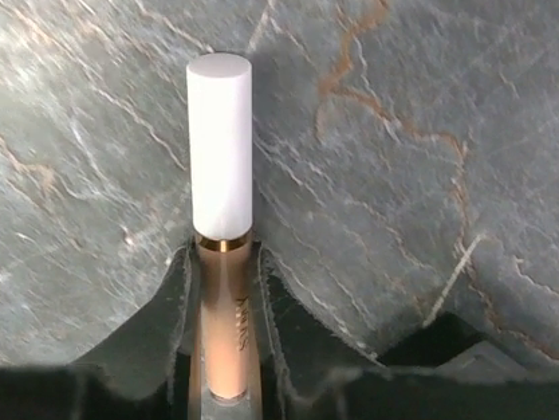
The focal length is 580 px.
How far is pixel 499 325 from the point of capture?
7.09 inches

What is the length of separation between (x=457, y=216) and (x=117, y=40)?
94mm

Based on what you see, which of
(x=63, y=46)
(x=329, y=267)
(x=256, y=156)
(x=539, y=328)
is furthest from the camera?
(x=539, y=328)

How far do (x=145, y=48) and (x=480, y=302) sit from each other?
119 millimetres

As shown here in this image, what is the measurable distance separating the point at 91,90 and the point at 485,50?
0.084 meters

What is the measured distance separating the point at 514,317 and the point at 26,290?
0.141 metres

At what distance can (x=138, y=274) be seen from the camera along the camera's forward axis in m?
0.152

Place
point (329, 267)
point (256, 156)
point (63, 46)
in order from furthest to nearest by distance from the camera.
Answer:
1. point (329, 267)
2. point (256, 156)
3. point (63, 46)

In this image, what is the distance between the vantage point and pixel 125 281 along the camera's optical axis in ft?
0.503

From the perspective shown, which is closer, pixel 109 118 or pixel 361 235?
pixel 109 118

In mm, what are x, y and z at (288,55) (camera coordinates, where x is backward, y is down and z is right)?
(-120, -32, 2)

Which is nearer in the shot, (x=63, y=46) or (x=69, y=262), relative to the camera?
(x=63, y=46)

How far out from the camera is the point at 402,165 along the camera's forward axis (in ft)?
0.461

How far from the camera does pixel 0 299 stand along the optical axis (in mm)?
153

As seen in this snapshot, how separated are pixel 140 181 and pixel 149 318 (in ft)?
0.157

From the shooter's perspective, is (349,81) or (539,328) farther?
(539,328)

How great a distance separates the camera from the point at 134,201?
13.8 cm

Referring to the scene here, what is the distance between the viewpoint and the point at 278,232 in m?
0.149

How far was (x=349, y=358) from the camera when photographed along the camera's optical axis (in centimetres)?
8.3

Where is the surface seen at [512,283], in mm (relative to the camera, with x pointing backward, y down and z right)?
(-170, 21, 66)

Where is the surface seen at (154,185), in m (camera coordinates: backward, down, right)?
(-0.136, -0.006, -0.030)

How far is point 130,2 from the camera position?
0.360 feet

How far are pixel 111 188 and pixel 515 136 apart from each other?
0.096m
